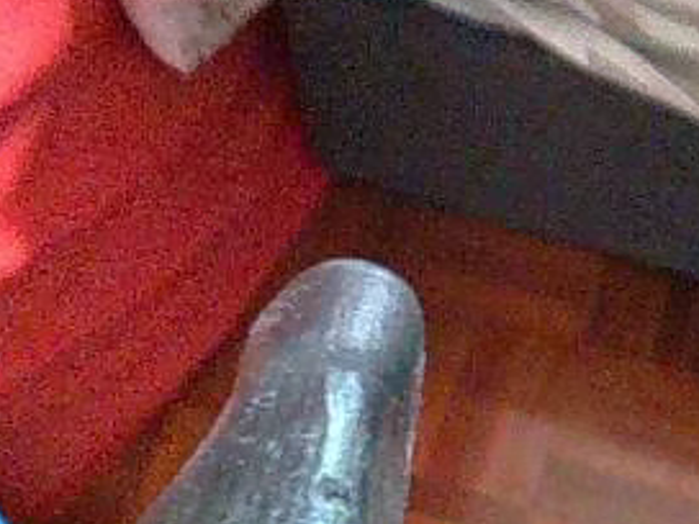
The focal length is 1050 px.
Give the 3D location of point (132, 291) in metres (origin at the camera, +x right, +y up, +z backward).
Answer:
(-0.119, -0.017, -0.603)

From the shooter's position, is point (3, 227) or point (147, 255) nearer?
point (3, 227)

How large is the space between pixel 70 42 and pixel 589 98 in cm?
25.6

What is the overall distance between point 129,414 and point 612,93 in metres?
0.358

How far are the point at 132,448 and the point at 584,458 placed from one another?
29.9 cm

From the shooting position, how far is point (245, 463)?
6.8cm

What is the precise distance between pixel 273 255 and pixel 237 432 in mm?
657

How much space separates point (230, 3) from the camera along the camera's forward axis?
529 mm

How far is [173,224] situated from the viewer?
61.6 centimetres

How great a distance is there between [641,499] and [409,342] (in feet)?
2.066

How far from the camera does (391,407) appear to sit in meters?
0.079

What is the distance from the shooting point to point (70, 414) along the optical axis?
614 mm

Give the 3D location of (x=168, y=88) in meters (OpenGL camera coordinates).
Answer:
(-0.094, 0.092, -0.570)

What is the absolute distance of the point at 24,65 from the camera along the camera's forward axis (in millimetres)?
474

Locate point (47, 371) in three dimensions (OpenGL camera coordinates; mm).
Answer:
(-156, -58, -574)

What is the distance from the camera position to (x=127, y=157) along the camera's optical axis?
0.557 m

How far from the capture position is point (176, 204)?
0.609m

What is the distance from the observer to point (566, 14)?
0.486 m

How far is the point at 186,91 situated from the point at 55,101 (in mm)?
90
